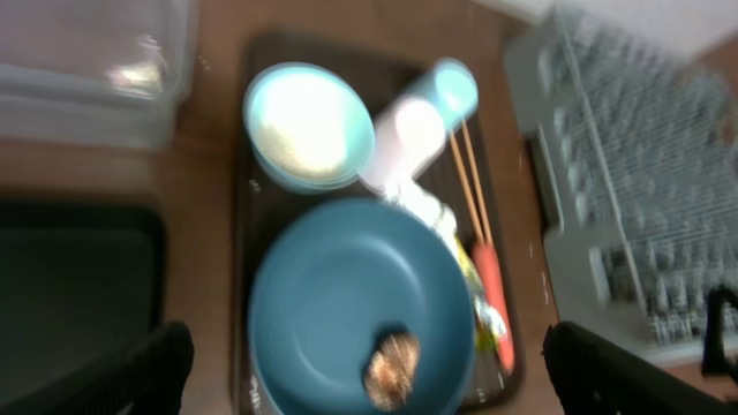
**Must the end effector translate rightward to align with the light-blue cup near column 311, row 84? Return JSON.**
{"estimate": false}

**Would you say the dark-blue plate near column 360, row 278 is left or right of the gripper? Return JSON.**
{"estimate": "left"}

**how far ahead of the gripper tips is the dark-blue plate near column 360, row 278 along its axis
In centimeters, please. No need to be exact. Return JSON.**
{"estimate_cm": 22}

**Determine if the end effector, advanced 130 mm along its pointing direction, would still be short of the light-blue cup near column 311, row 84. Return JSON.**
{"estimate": true}

